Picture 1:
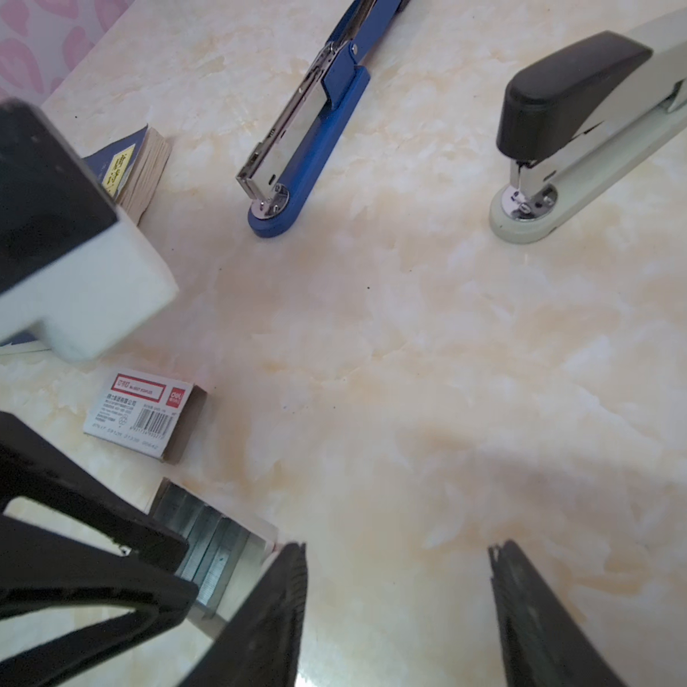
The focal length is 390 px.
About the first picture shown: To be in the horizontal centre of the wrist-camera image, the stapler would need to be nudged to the left.
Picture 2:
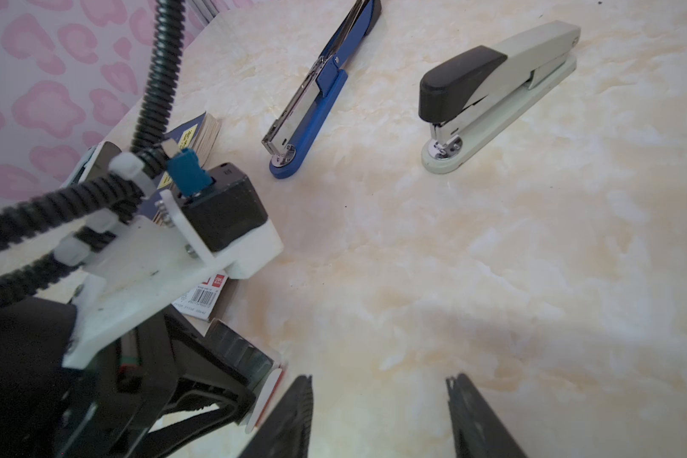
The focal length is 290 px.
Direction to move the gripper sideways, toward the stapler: right.
